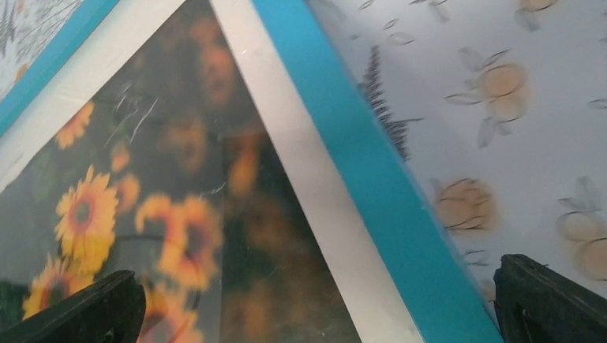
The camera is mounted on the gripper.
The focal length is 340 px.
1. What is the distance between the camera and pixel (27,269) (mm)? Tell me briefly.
In camera coordinates, pixel (27,269) has a depth of 240 millimeters.
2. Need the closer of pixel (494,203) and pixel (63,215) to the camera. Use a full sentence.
From the camera's viewpoint, the closer of pixel (494,203) and pixel (63,215) is pixel (494,203).
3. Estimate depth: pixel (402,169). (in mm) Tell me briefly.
The camera's distance to pixel (402,169) comes out to 126 millimeters.
